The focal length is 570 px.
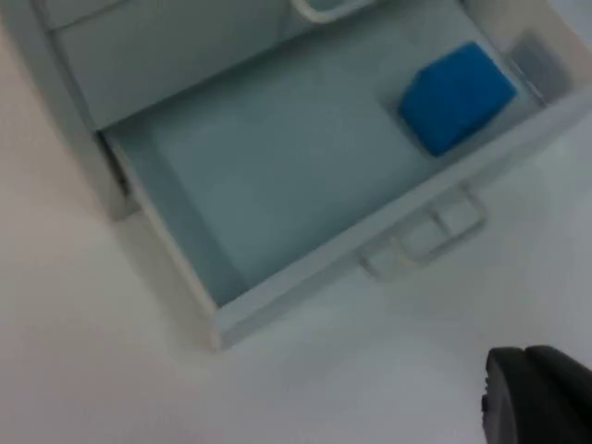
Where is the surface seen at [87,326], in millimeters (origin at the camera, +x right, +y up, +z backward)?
(-138, -61, -371)

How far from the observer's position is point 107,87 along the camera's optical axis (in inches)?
11.54

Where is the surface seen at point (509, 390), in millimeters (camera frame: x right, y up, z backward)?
(36, -28, -100)

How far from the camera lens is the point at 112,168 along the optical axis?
353mm

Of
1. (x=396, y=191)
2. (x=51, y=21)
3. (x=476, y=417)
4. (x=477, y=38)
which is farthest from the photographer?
(x=477, y=38)

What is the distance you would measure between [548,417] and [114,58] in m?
0.258

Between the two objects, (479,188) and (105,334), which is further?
(479,188)

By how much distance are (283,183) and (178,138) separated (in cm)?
7.8

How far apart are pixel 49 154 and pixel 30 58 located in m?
0.186

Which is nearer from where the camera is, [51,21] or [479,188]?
[51,21]

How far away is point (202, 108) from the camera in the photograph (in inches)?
15.85

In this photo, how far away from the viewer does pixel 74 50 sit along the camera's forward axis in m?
0.263

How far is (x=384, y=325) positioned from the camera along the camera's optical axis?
1.242ft

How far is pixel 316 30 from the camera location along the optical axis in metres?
0.435

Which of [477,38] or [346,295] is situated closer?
[346,295]

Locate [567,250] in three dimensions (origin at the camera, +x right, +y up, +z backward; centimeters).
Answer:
(19.1, -1.3, -40.8)

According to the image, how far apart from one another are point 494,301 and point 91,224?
28.5 centimetres

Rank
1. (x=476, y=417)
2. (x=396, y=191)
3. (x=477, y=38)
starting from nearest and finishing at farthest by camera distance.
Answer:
(x=476, y=417) → (x=396, y=191) → (x=477, y=38)

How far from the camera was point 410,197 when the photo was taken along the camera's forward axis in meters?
0.346

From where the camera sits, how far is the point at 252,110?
0.404 metres

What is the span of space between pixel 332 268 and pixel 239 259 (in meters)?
0.065

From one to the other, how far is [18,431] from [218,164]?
20.7cm

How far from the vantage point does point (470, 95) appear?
1.230 feet
